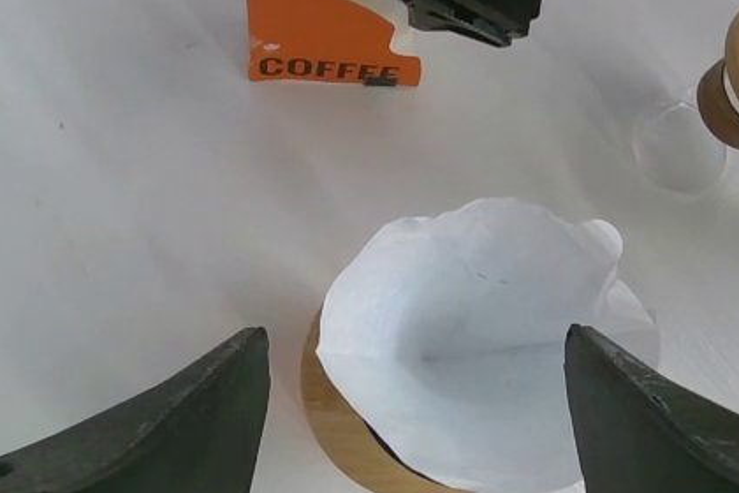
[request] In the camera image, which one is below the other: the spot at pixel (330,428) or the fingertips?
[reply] In the camera image, the spot at pixel (330,428) is below the fingertips.
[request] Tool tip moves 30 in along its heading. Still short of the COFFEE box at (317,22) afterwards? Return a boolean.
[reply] false
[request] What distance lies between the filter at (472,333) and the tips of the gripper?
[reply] 5.2 in in a straight line.
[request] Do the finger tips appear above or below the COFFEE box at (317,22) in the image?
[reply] In the image, the finger tips are below the COFFEE box at (317,22).
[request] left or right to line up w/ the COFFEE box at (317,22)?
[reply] Should be left.
